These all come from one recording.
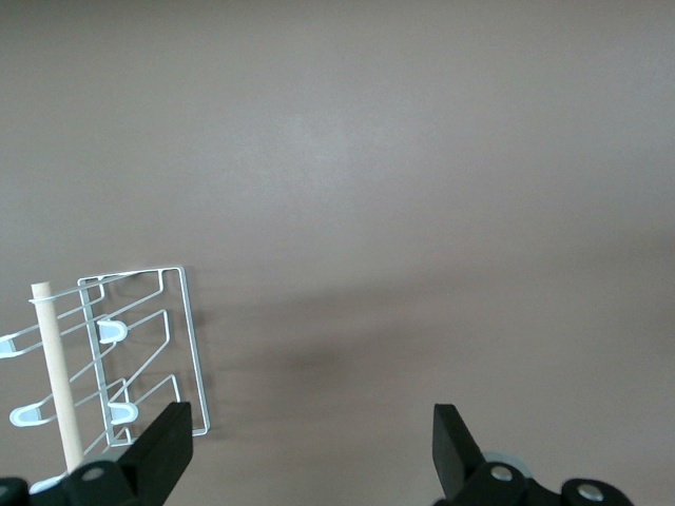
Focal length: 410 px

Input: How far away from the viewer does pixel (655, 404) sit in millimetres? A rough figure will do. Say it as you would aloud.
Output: five hundred fifty-seven millimetres
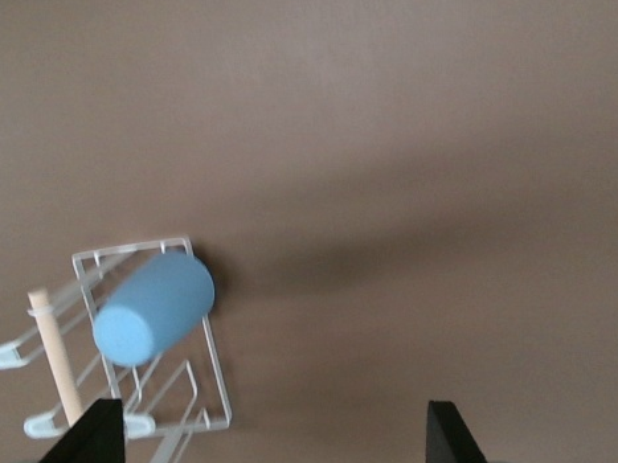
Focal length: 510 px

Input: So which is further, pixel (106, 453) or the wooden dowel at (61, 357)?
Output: the wooden dowel at (61, 357)
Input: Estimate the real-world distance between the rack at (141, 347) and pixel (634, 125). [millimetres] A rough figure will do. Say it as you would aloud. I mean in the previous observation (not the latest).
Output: six hundred ninety-four millimetres
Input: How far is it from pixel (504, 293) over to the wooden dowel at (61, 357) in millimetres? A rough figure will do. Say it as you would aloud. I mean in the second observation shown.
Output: four hundred twenty millimetres
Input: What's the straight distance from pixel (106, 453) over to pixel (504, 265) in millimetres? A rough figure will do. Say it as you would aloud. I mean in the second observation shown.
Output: four hundred sixty-two millimetres
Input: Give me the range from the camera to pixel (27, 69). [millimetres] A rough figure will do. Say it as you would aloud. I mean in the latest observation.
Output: five hundred sixteen millimetres
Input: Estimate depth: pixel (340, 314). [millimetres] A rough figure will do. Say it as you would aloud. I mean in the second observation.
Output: five hundred fifty-five millimetres
